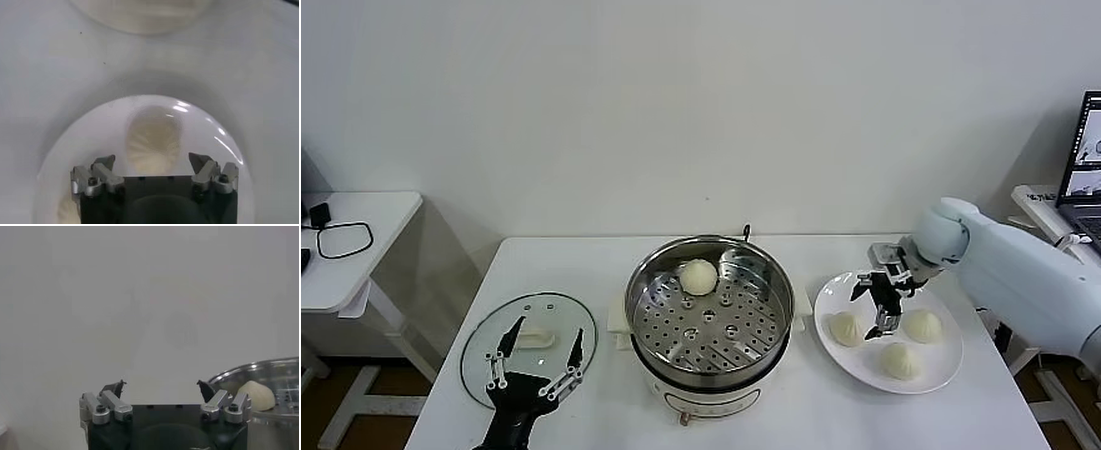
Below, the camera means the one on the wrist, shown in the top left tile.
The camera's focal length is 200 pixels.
- camera to pixel (222, 199) distance pls
[1] 24.1 cm
[2] 14.5 cm
- 2
- Find the real distance, not the image one, between the plate at (73, 152) and the baozi at (153, 141).
[1] 7.3 cm
[2] 11.3 cm
[3] 17.5 cm
[4] 26.9 cm
- 2
- Please report the distance between the lens and the baozi at (153, 141).
[1] 26.5 cm
[2] 42.6 cm
- 1
- Looking at this photo, what's the depth of the plate at (73, 152)?
[1] 55.2 cm
[2] 27.8 cm
[3] 39.2 cm
- 2
- Which of these two is further from the camera: pixel (270, 91), pixel (249, 202)?
[1] pixel (249, 202)
[2] pixel (270, 91)
- 2
